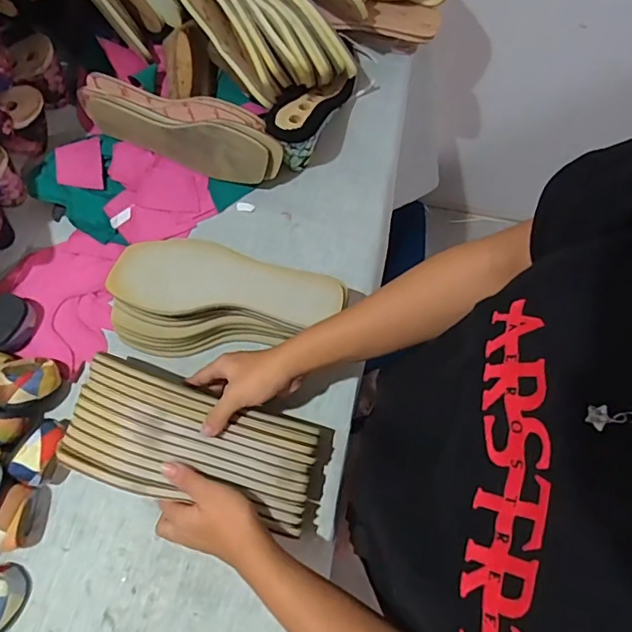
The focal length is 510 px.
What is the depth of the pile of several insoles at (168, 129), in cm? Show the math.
Endpoints: (84, 86), (281, 165)
Actual span: about 27.2 cm
Apparent span = sqrt((281 - 84)^2 + (165 - 86)^2) = 212 px
Depth = focal length * actual span / apparent span = 510 * 27.2 / 212 = 65.4 cm
